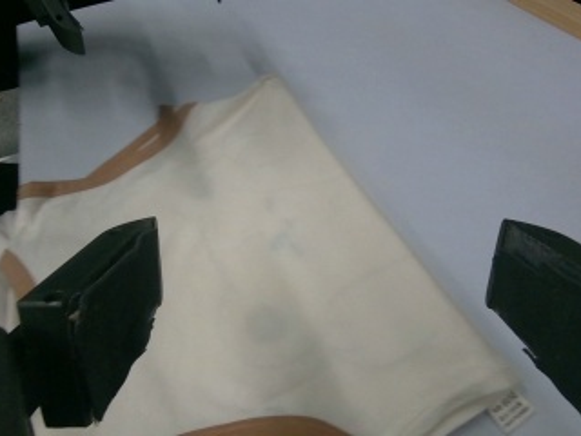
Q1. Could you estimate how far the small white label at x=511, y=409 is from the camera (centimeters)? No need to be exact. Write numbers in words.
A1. Eighteen centimetres

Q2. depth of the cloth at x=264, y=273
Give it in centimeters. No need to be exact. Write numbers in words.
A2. Twenty-three centimetres

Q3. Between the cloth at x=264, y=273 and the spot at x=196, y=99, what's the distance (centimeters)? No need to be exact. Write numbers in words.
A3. Nineteen centimetres

